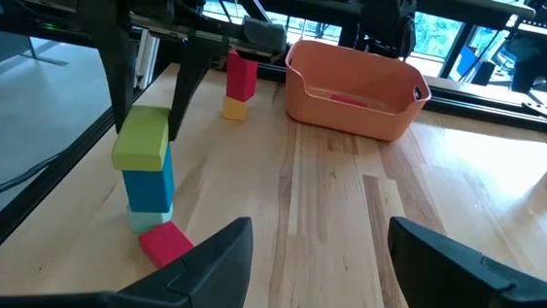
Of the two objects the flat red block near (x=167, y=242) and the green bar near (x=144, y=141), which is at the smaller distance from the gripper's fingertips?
The green bar.
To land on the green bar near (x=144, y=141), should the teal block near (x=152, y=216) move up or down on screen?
Up.
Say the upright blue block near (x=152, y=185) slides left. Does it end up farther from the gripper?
Yes.
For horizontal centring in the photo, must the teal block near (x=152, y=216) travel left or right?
Right.
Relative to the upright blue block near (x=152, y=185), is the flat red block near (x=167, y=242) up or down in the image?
Down.
